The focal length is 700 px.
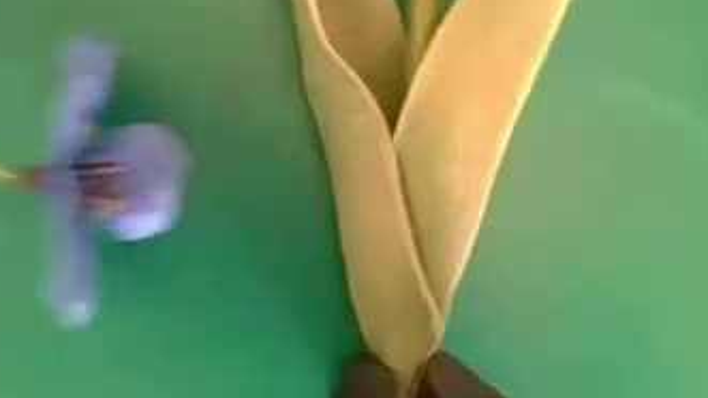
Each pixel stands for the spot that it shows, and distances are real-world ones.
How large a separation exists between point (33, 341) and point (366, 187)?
5.2cm

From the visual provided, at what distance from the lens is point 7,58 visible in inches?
3.75

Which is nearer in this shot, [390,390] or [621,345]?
[390,390]

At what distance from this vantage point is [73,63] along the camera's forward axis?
94mm

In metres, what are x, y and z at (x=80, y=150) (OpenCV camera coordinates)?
(-0.037, -0.006, 0.094)

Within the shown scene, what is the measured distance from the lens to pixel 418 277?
0.323 ft

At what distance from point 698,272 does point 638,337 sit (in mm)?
14

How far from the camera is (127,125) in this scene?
95 mm

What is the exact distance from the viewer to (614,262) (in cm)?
10.7

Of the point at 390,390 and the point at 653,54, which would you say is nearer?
the point at 390,390

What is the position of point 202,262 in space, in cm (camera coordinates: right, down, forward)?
(-2.2, 0.9, 9.7)

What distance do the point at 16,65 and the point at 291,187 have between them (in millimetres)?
41

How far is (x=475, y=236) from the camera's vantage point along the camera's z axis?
0.338 feet

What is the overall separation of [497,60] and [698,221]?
41mm

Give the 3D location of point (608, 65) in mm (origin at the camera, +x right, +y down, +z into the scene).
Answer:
(38, -20, 105)

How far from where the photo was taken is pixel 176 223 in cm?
9.7

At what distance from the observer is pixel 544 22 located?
0.336 feet

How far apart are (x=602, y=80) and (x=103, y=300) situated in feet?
0.260

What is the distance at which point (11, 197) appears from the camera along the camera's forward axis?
0.093 m
